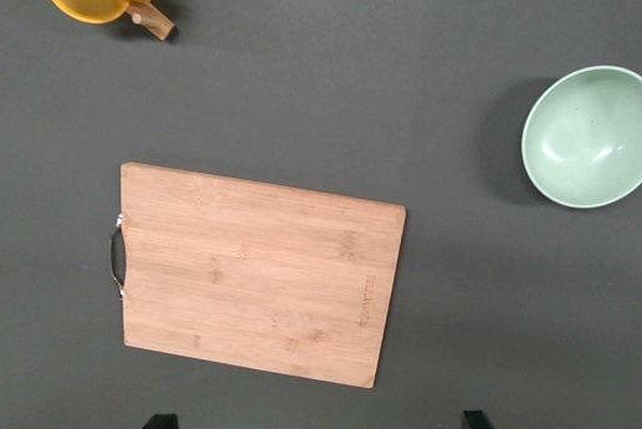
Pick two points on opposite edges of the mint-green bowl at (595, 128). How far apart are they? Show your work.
Real span ≈ 13.2 cm
Edges: (548, 90), (640, 183)
Span in the image = √((640 - 548)² + (183 - 90)²) = 131 px
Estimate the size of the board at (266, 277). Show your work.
Real span ≈ 32.7 cm
Edges: (126, 253), (390, 298)
Span in the image = √((390 - 126)² + (298 - 253)²) = 268 px
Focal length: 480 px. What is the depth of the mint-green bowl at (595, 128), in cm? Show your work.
Depth = focal length × real span / span in the image = 480 × 13.2 / 131 = 48.4 cm
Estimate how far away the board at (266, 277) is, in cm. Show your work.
Depth = focal length × real span / span in the image = 480 × 32.7 / 268 = 58.6 cm
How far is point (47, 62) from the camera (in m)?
0.532
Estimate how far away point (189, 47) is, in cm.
51.6
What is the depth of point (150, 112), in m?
0.541
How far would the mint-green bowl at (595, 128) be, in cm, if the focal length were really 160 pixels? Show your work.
Depth = focal length × real span / span in the image = 160 × 13.2 / 131 = 16.1 cm
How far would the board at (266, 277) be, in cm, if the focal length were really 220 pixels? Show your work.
Depth = focal length × real span / span in the image = 220 × 32.7 / 268 = 26.8 cm
